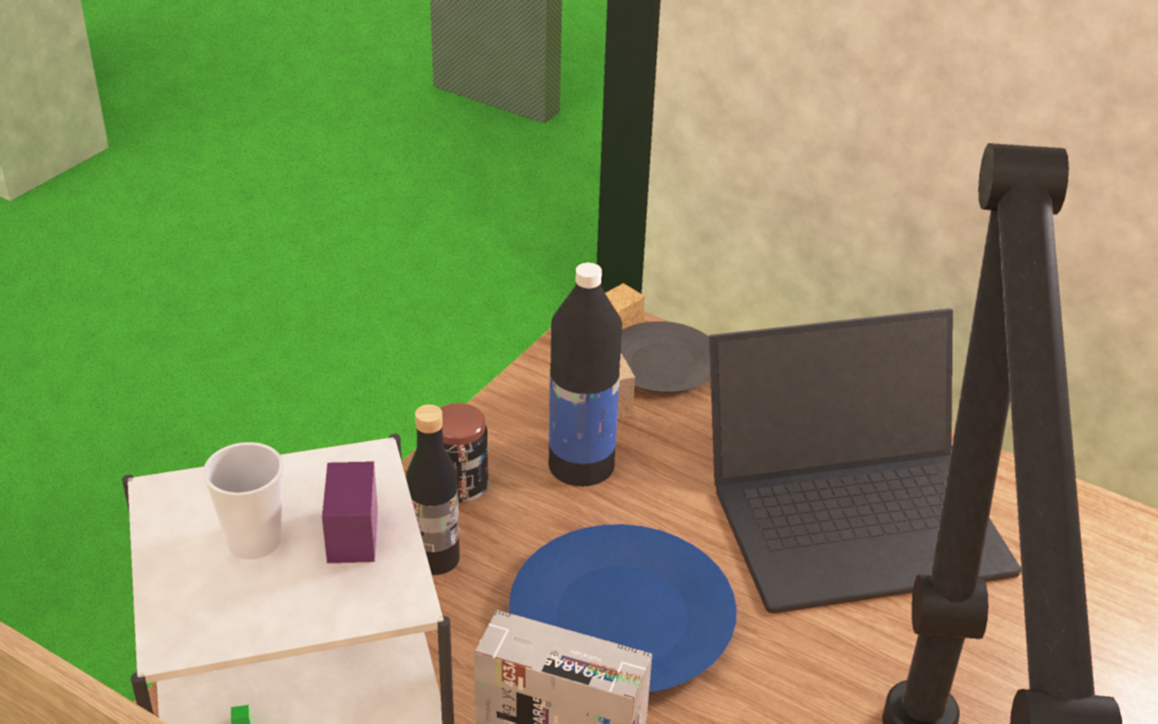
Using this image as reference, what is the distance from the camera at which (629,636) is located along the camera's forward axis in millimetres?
1713

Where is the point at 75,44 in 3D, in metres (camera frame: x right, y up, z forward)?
(-1.373, 0.865, 4.015)

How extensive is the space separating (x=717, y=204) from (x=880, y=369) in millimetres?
483

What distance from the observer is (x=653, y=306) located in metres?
2.472

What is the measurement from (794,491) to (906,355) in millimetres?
231

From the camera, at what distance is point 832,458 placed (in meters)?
1.935

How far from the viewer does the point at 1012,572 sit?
1.802 meters

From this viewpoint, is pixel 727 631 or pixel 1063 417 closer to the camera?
pixel 1063 417

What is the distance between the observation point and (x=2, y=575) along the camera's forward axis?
292.2 cm

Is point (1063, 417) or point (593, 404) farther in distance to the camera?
point (593, 404)

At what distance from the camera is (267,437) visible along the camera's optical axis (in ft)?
10.732

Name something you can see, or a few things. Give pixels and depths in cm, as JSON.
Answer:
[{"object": "jar", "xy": [467, 448], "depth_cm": 183.0}, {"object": "cup", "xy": [248, 510], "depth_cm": 132.5}]

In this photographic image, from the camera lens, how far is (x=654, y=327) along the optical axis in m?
2.177

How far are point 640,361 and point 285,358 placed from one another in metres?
1.579

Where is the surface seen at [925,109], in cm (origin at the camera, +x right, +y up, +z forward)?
(47.3, 34.4, 201.0)

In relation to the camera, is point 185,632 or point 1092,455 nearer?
point 185,632

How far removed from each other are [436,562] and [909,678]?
0.570 metres

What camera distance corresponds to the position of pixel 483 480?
6.178ft
